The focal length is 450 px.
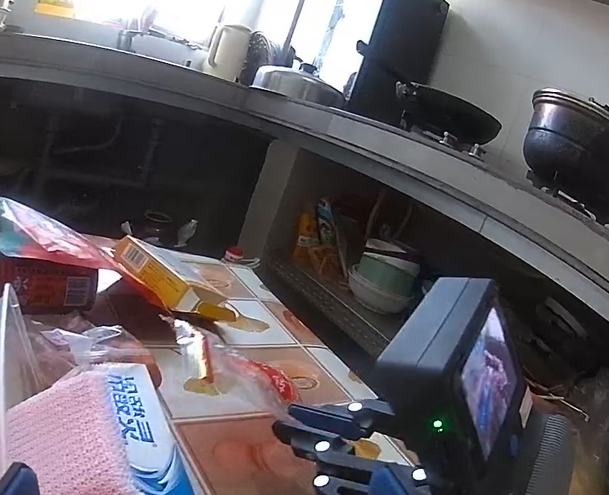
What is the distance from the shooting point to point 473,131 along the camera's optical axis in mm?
1059

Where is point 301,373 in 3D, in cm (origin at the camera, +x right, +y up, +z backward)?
(-0.1, -12.3, -42.8)

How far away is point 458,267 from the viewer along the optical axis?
1.328 meters

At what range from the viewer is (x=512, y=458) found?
15.5 centimetres

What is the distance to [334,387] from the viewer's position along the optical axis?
1.402ft

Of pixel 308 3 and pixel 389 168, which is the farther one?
pixel 308 3

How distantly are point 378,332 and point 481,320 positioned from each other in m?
0.818

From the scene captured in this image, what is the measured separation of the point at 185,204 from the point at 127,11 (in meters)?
0.782

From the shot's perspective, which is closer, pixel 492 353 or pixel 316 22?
pixel 492 353

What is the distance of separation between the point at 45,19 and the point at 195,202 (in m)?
0.899

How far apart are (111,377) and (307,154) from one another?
39.32 inches

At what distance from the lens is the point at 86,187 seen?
4.434 feet

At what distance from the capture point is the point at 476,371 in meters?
0.146

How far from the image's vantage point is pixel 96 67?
38.47 inches

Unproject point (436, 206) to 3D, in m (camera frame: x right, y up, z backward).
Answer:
(0.256, 0.087, -0.841)

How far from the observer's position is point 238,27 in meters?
1.583

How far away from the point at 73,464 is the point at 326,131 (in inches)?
37.41

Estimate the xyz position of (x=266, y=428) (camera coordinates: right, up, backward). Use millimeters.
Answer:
(-27, -139, -324)

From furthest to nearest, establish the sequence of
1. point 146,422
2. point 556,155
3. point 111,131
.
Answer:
point 111,131 → point 556,155 → point 146,422

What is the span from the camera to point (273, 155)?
123.4 centimetres

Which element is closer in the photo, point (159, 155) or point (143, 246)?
point (143, 246)

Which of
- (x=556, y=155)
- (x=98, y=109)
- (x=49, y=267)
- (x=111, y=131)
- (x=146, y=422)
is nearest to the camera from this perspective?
(x=146, y=422)

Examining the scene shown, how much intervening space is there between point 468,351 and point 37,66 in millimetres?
1122
